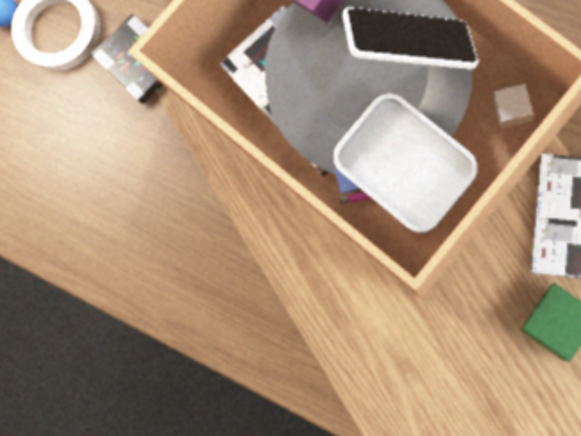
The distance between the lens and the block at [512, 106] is 118 cm.
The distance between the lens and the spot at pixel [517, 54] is 119 cm.
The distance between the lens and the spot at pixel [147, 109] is 129 cm.
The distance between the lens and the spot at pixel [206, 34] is 124 cm.
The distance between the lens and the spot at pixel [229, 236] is 126 cm.
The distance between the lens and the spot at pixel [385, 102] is 113 cm.
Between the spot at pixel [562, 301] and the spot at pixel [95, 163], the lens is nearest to the spot at pixel [562, 301].
